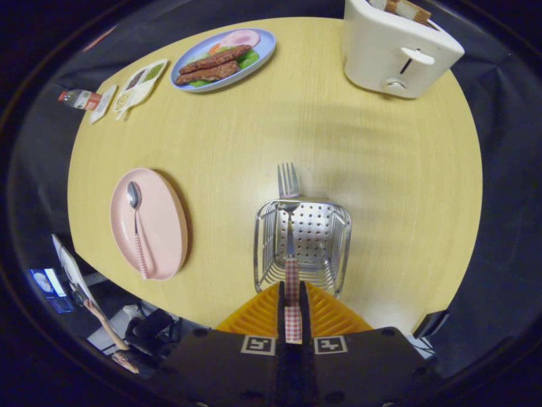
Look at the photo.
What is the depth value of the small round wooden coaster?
I can't see the small round wooden coaster here.
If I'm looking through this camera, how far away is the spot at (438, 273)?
About 205 mm.
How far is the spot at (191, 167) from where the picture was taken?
About 280 mm.
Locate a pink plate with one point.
(164, 224)
